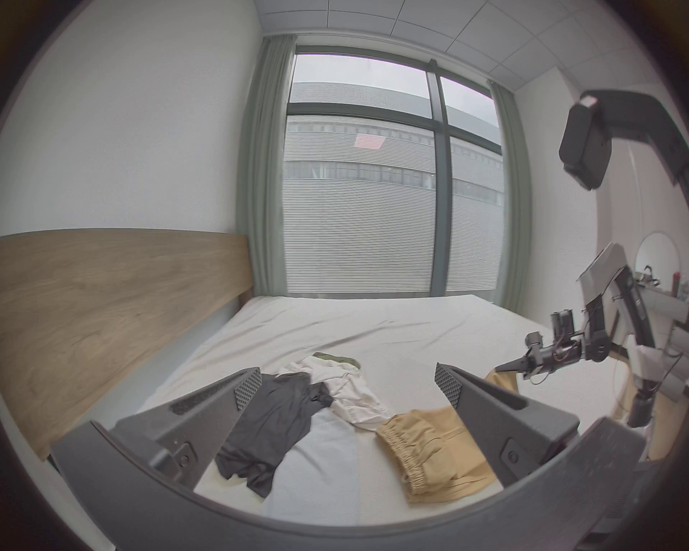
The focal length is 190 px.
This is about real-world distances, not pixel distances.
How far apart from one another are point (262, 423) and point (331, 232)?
4.526ft

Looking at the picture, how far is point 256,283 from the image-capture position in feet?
4.421

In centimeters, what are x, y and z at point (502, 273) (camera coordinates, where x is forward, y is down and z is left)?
(154.5, -2.9, -162.3)

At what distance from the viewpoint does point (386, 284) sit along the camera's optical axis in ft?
5.398

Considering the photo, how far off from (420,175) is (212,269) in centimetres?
178.1

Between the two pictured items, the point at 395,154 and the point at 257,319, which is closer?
the point at 257,319

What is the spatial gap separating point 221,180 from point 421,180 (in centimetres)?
161.6

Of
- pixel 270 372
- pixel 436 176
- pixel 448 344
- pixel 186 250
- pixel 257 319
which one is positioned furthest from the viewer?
pixel 436 176

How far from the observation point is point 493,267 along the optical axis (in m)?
1.642

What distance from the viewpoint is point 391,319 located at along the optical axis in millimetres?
1057

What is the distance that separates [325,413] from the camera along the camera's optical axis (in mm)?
397

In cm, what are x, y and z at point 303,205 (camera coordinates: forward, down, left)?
(145.6, -58.3, 33.5)

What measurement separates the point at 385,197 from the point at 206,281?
1451 millimetres

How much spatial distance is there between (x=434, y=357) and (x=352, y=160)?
155.1 centimetres

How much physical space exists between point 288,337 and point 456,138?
2220mm

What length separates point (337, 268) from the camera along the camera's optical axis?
1568mm

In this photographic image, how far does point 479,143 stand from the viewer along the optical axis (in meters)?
1.423

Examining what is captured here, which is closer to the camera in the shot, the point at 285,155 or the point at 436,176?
the point at 285,155

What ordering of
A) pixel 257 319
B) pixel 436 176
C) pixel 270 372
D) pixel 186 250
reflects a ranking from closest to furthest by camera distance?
pixel 270 372
pixel 186 250
pixel 257 319
pixel 436 176

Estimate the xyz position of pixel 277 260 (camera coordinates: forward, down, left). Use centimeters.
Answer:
(132.6, -11.4, 48.8)

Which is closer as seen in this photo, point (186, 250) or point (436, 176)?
point (186, 250)

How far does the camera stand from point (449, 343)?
2.532 ft

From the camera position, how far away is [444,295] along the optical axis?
5.238 ft
